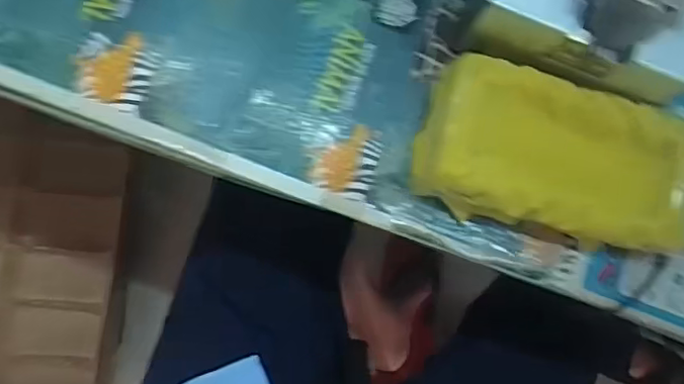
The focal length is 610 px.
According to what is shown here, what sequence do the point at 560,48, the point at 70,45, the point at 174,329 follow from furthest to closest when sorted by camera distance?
the point at 174,329 > the point at 70,45 > the point at 560,48

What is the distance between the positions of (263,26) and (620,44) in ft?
0.67

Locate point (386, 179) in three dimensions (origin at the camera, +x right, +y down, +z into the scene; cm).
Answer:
(2.7, -0.8, 37.1)

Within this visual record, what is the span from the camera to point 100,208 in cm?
103.3

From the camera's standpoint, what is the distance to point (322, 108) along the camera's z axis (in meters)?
0.37

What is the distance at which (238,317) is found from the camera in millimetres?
565

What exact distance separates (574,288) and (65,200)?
2.828 ft

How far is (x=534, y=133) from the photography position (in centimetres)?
33.9

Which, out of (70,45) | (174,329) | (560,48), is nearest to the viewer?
(560,48)

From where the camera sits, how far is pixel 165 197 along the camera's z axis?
1.08 metres

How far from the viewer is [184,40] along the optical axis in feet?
1.20

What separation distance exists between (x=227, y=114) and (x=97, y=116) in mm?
71

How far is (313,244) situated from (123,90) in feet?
0.91

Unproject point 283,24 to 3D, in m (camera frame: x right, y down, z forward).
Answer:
(-0.035, -0.101, 0.373)

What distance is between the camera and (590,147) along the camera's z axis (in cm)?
34.2

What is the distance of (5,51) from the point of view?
1.167ft

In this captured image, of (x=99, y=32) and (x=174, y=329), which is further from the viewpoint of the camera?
(x=174, y=329)

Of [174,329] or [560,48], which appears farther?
[174,329]

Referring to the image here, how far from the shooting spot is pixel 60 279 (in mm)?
926

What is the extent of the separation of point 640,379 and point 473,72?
3.060ft

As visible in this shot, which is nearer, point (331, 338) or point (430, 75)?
point (430, 75)

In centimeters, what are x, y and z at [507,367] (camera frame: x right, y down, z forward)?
(17.4, 18.4, 63.2)

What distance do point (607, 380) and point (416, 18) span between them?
957mm
